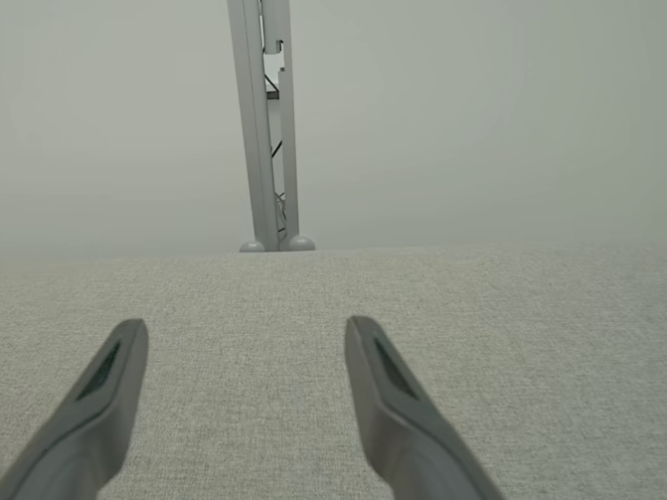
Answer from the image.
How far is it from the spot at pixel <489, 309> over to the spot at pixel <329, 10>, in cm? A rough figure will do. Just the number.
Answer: 43
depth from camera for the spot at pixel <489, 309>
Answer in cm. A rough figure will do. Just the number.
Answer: 34
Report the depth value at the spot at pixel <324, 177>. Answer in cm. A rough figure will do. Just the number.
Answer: 69
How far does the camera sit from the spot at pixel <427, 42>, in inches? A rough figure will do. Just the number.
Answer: 24
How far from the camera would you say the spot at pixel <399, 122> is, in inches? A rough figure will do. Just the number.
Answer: 26
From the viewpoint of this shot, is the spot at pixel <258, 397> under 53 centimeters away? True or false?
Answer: True.
